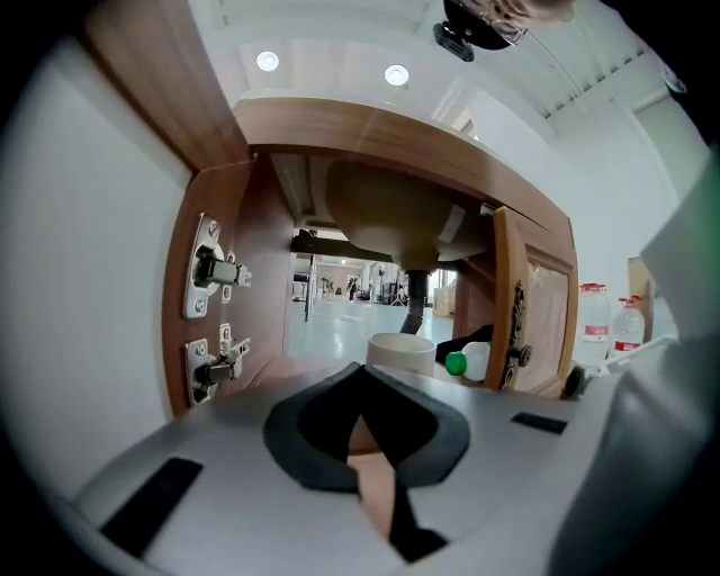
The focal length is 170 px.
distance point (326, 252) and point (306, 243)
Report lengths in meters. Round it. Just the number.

0.06

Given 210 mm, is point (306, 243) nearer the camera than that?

no

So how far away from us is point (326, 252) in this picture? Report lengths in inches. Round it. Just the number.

19

